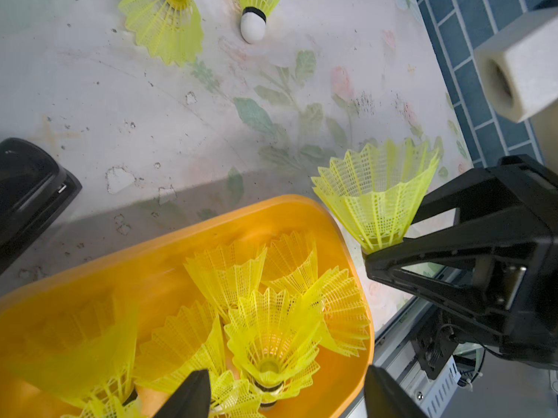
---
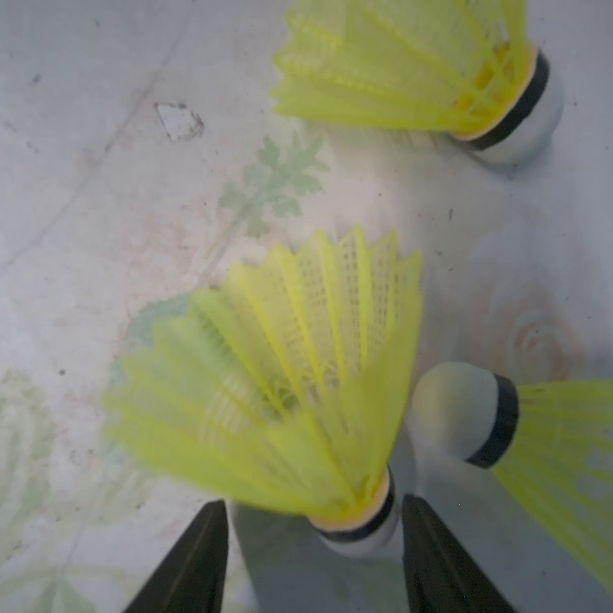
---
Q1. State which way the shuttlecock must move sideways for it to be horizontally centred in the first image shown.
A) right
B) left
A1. A)

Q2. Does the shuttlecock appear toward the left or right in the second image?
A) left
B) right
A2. B)

